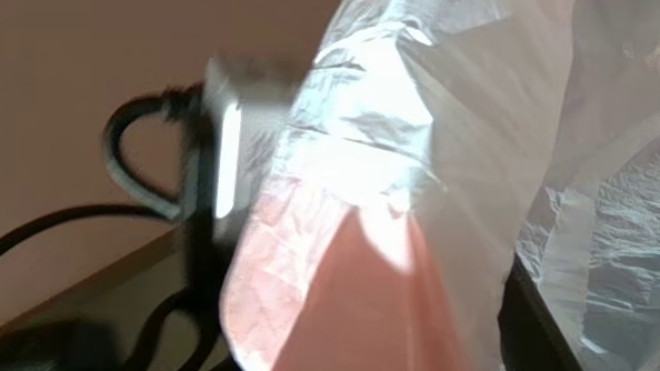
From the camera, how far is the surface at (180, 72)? About 61.3 centimeters from the camera.
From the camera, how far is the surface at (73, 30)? About 56.2 centimeters from the camera.
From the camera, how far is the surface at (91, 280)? About 62.4 centimeters from the camera.
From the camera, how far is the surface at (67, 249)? About 61.2 centimeters from the camera.
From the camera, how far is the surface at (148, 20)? About 58.6 centimeters from the camera.
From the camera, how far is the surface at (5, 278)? About 58.9 centimeters from the camera.
